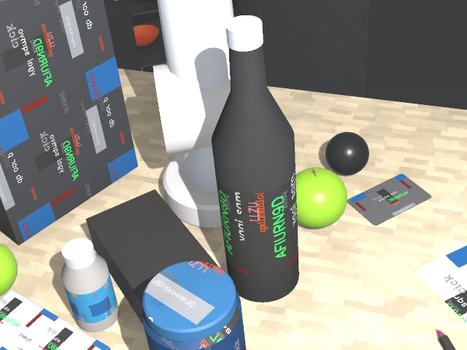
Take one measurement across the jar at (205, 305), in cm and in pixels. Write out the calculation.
Physical size ≈ 8.1 cm
Opposite edges: (143, 305), (241, 305)
Apparent size = 241 - 143 = 98 px
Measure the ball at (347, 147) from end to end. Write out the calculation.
Physical size ≈ 5.2 cm
Opposite edges: (347, 132), (347, 175)
Apparent size = 175 - 132 = 43 px
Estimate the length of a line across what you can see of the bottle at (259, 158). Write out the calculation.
Physical size ≈ 7.3 cm
Opposite edges: (213, 160), (294, 157)
Apparent size = √((294 - 213)² + (160 - 157)²) = 81 px
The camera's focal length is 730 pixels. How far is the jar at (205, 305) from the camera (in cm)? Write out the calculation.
Distance from the camera = focal length · physical size / apparent size = 730 · 8.1 / 98 = 60.3 cm
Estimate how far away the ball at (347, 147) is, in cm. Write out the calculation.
Distance from the camera = focal length · physical size / apparent size = 730 · 5.2 / 43 = 88.3 cm
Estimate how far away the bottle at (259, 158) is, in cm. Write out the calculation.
Distance from the camera = focal length · physical size / apparent size = 730 · 7.3 / 81 = 65.8 cm
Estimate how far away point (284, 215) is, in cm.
69.4
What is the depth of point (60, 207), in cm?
87.9
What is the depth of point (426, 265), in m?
0.78
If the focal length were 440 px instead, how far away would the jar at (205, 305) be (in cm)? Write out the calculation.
Distance from the camera = focal length · physical size / apparent size = 440 · 8.1 / 98 = 36.4 cm
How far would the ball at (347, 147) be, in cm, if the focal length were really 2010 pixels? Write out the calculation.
Distance from the camera = focal length · physical size / apparent size = 2010 · 5.2 / 43 = 243.1 cm
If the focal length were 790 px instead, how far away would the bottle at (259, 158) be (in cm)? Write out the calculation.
Distance from the camera = focal length · physical size / apparent size = 790 · 7.3 / 81 = 71.2 cm
